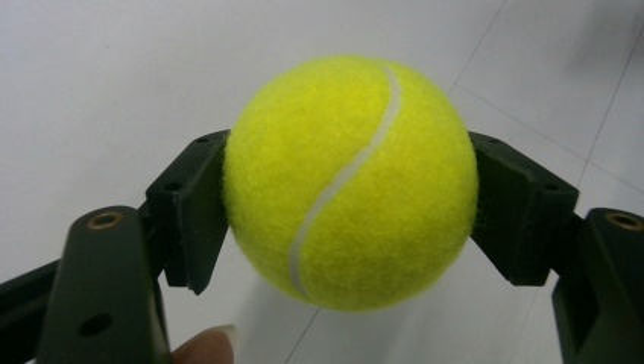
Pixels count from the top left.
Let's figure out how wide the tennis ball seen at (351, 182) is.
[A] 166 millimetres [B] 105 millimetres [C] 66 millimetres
[C]
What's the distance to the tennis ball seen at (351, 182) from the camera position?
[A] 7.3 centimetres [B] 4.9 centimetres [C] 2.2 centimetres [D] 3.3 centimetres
[A]
